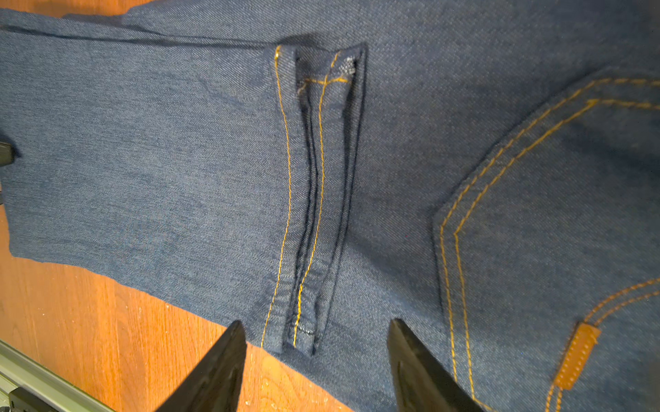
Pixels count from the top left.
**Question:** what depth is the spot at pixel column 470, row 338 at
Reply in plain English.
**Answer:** The camera sees the spot at pixel column 470, row 338 at a depth of 118 mm.

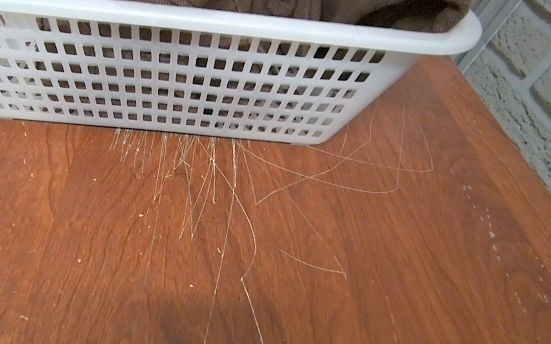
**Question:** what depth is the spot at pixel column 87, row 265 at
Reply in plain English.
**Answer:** The camera sees the spot at pixel column 87, row 265 at a depth of 167 mm.

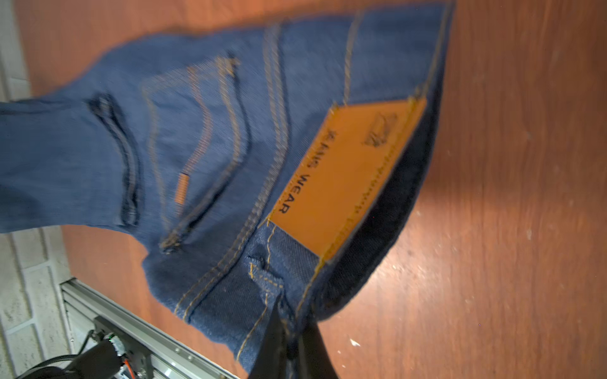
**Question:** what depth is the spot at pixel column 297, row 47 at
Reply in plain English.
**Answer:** The camera sees the spot at pixel column 297, row 47 at a depth of 135 mm.

